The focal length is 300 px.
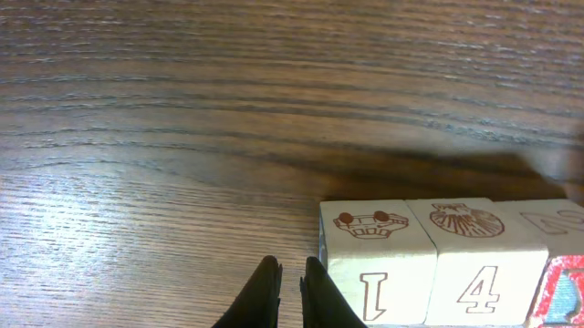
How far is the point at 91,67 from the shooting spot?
9.4 cm

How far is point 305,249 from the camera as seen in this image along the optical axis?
0.117m

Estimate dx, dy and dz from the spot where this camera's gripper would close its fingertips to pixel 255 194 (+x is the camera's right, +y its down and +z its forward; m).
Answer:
(-0.012, -0.023, 0.014)

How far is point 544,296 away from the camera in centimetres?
8.6

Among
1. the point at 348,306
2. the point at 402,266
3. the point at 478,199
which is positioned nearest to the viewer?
the point at 348,306

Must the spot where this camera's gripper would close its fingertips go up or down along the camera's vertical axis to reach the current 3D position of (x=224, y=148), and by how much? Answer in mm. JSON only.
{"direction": "up", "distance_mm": 40}

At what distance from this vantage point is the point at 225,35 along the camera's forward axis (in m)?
0.090

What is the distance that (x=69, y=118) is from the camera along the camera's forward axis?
0.100 meters

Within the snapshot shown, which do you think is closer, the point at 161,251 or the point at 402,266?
the point at 402,266

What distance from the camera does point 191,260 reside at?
0.396ft

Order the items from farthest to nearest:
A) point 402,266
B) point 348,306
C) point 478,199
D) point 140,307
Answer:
point 140,307 > point 478,199 > point 402,266 > point 348,306

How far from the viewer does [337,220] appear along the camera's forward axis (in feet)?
0.319

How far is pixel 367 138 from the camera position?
0.100 meters

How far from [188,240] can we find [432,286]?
8.8cm

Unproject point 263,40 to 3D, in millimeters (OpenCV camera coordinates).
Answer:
(-8, -37, 90)

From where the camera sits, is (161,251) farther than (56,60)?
Yes

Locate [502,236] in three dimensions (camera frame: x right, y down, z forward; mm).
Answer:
(63, 22, 86)

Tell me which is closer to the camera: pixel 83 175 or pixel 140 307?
pixel 83 175

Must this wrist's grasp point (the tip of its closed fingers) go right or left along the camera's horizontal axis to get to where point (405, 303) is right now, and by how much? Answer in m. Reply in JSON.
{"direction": "right", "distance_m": 0.035}

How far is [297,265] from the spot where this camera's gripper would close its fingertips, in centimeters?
2.7

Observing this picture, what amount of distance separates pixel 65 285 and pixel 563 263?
0.181 m

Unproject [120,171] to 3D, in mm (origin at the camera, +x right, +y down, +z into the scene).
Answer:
(-61, 3, 107)

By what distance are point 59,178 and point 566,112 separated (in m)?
0.177

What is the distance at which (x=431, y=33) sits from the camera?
0.289 ft

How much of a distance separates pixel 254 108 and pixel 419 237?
0.213 feet

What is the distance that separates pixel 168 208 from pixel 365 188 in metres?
0.074

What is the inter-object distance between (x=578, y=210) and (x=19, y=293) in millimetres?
224
